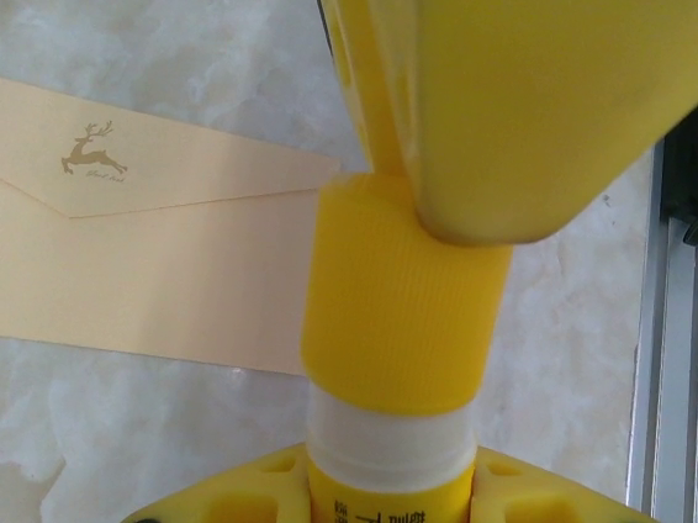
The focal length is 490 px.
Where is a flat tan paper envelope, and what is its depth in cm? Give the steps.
Pixel: (160, 268)
Edges: (128, 350), (170, 121)
Size in pixels = √((170 - 128)² + (350 - 121)²) = 233 px
Actual size ≈ 10.7 cm
Distance from the camera = focal length × actual size / size in pixels = 490 × 10.7 / 233 = 22.5 cm
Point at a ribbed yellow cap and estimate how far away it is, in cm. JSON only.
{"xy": [400, 297], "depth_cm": 5.4}
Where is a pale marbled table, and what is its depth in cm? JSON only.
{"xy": [137, 439], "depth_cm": 19.6}
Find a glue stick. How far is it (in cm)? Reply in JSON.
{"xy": [392, 482], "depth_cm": 6.2}
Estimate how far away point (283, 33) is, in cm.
25.5
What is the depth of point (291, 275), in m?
0.228
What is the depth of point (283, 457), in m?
0.085
